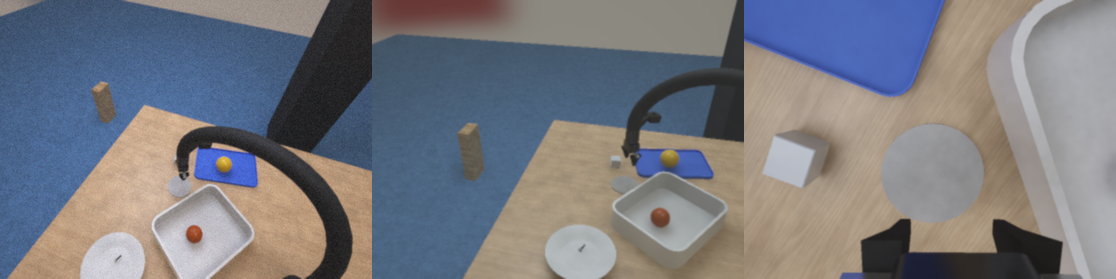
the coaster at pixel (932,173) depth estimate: 23.8 cm
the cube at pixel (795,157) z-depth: 20.3 cm
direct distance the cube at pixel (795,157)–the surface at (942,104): 12.9 cm
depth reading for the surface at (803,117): 23.2 cm
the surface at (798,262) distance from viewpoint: 25.6 cm
